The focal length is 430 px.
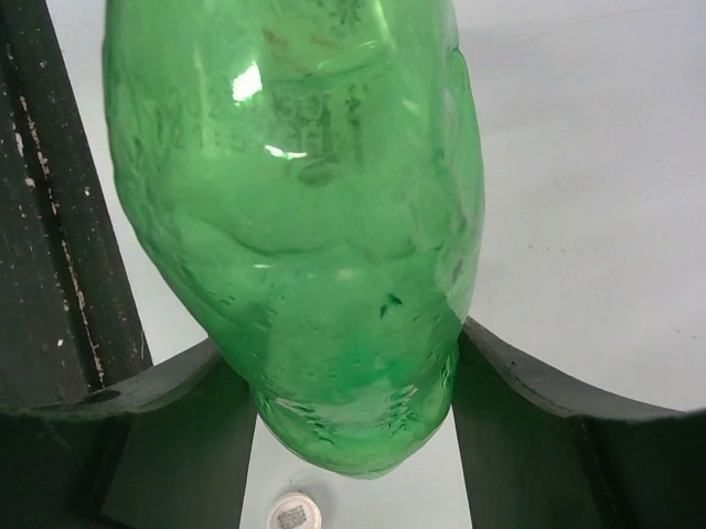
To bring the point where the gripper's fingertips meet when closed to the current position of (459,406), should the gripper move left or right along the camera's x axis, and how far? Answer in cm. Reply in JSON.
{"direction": "right", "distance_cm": 3.1}

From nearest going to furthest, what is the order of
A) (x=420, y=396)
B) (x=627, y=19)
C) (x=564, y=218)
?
(x=420, y=396)
(x=564, y=218)
(x=627, y=19)

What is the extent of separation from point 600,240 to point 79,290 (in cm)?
38.8

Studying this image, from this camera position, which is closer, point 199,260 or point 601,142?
point 199,260

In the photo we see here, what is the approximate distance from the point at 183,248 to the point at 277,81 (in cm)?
2.9

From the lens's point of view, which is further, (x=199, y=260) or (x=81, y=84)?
(x=81, y=84)

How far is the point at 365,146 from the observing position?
0.066 m

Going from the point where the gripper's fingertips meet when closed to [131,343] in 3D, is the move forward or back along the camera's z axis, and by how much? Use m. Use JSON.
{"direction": "forward", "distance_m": 0.102}

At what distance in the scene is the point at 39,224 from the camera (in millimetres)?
246

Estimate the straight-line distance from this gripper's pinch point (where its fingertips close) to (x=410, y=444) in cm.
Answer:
5.0

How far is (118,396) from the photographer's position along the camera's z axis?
0.076 meters

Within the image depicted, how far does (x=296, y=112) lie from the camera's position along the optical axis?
0.062 metres

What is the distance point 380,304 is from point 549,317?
0.971 feet

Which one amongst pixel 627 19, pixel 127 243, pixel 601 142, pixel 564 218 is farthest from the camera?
pixel 627 19

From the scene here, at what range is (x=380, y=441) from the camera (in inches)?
4.17

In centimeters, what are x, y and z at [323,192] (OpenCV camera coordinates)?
(-0.5, -1.1, 6.6)

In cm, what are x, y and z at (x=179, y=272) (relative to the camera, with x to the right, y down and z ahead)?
(-2.9, 0.1, 6.9)

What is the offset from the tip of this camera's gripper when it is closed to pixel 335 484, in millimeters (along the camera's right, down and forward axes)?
(-12, 116, 112)

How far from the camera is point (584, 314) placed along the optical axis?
1.123ft

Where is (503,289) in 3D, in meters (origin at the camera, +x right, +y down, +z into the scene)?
(0.110, 0.017, 0.326)

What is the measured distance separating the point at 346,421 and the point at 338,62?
71 millimetres

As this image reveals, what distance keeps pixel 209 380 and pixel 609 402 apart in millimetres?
75

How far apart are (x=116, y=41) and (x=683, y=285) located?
458 millimetres

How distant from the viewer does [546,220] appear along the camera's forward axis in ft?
1.155

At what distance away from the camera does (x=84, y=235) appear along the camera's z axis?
0.258 m

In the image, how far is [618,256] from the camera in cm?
36.6

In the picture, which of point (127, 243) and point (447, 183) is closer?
point (447, 183)
